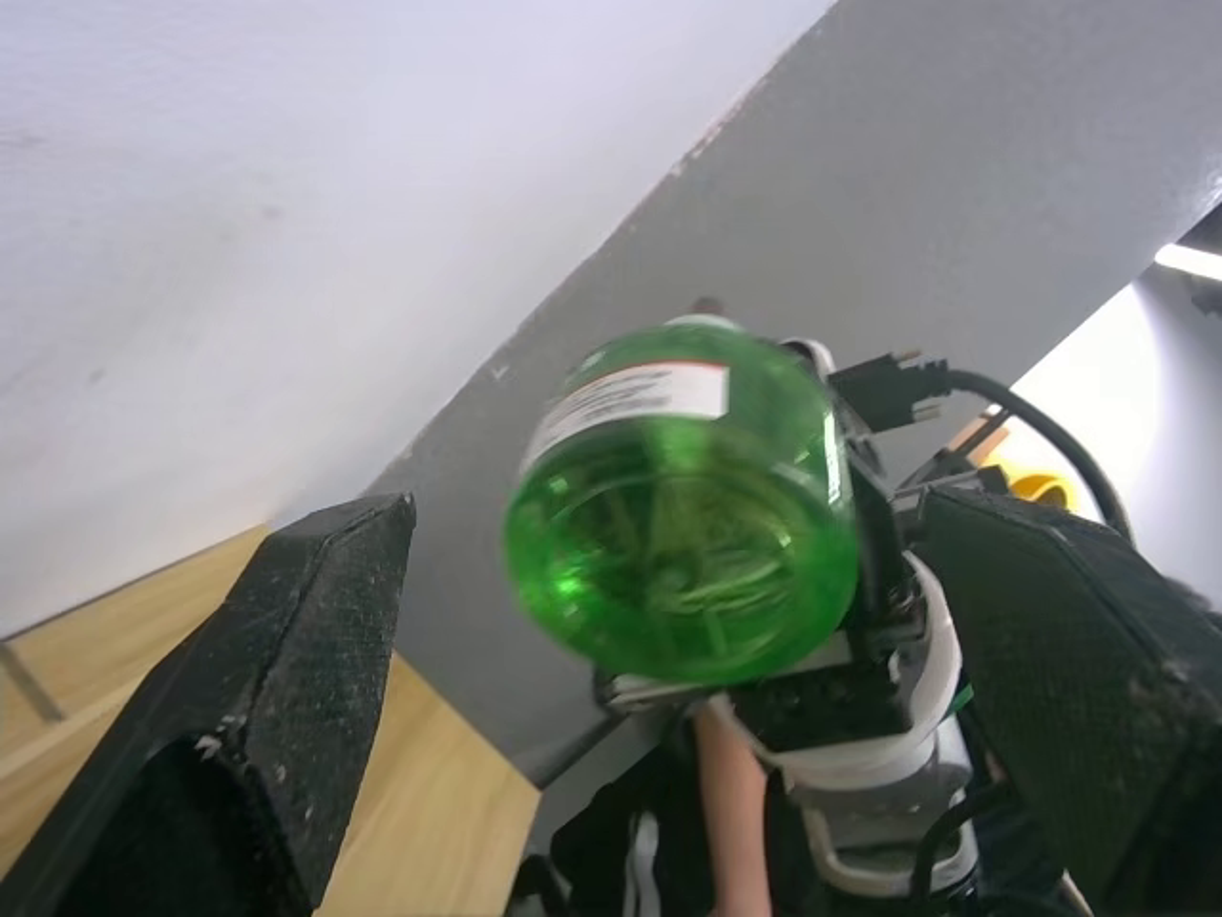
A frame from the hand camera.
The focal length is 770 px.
please estimate depth for the green bottle @ (680, 539)
Round it. Spell it out.
Twelve centimetres.
Let me know whether the green bottle @ (680, 539) exceeds 13 centimetres in width. (Y/N)
N.
